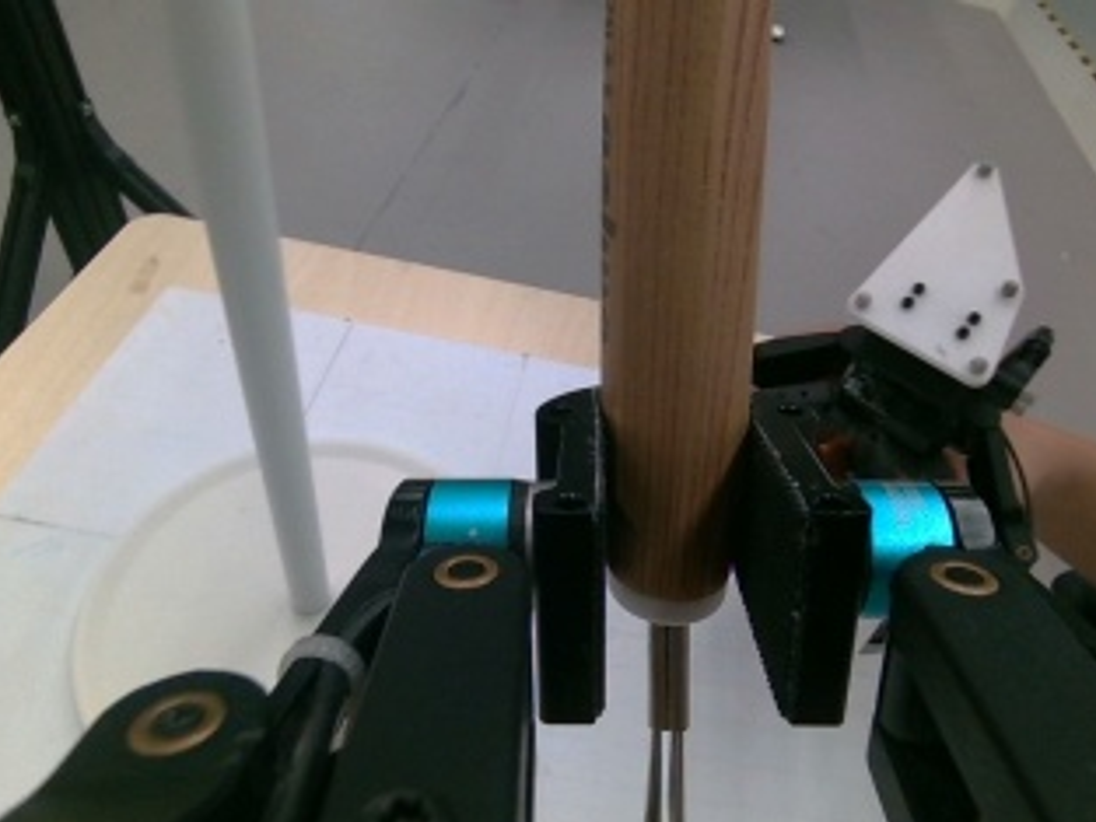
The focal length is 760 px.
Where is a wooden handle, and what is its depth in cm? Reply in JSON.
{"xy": [684, 43], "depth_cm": 8.0}
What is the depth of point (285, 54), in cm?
198.9
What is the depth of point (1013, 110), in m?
2.676
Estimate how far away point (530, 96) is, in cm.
207.5
